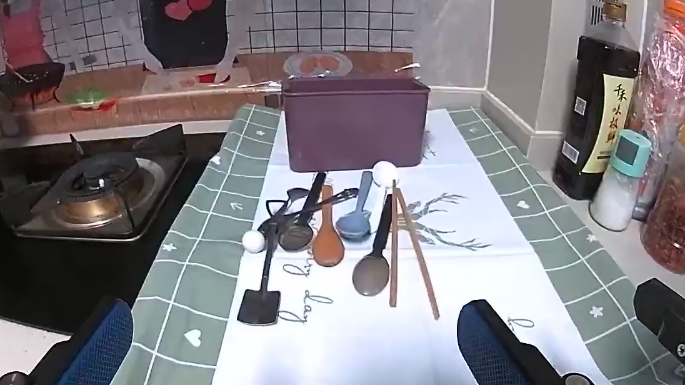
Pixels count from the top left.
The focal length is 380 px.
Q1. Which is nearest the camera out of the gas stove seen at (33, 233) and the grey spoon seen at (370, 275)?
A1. the grey spoon

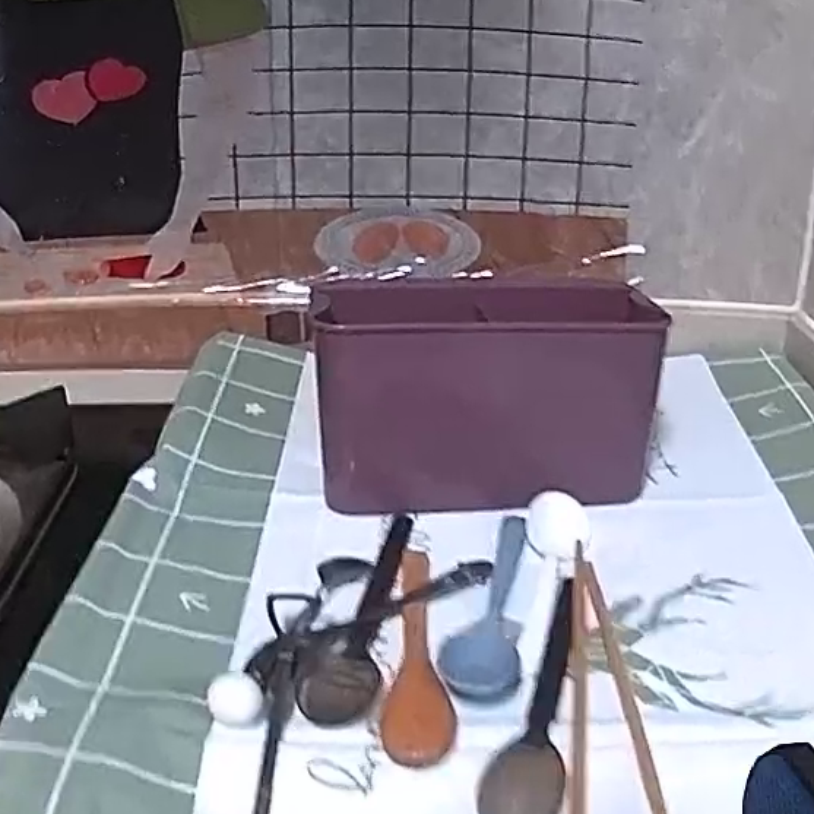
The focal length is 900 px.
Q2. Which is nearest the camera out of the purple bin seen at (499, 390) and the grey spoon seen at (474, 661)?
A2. the grey spoon

